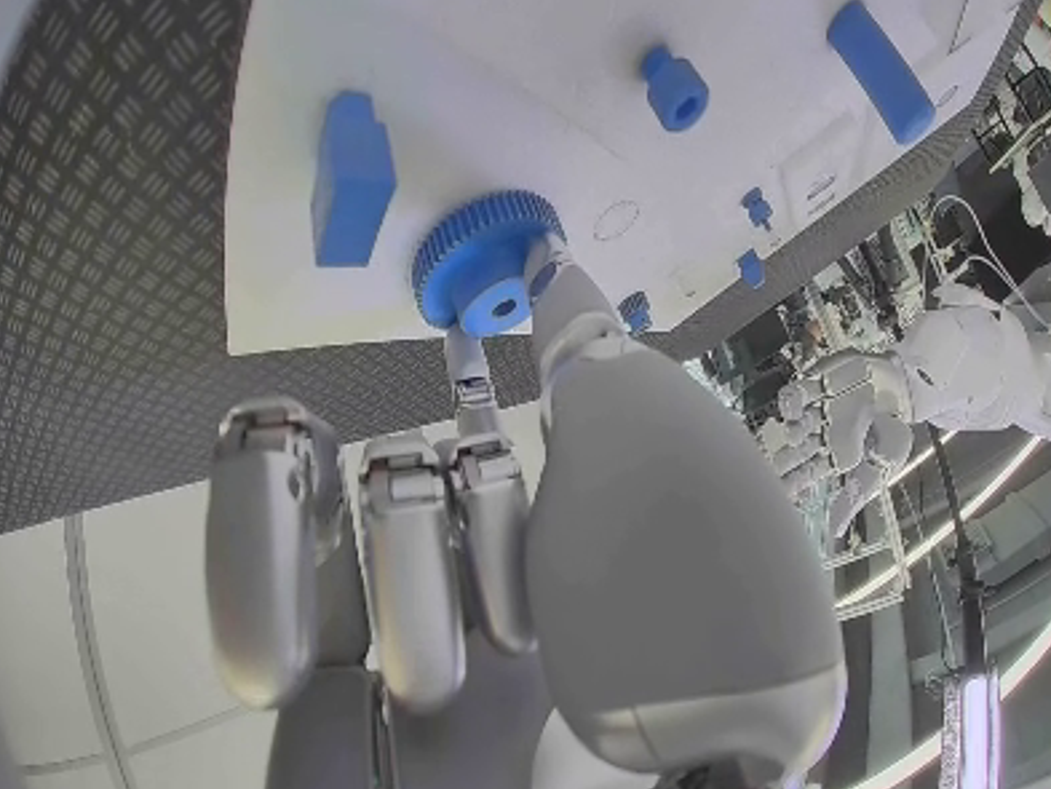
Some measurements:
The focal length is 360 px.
[request] What does the peg measure lengthwise? (Unit: millimetres) A rough figure will do. Digits only.
[reply] 19
[request] closest to cam between the peg and the gear?
[reply] peg
[request] From where this photo was taken, how far away is the blue block? (Unit: millimetres) A rough figure will do. Digits only.
[reply] 53
[request] What is the direct line distance between the gear and the peg? (Unit: millimetres) A rough figure will do. Digits only.
[reply] 70
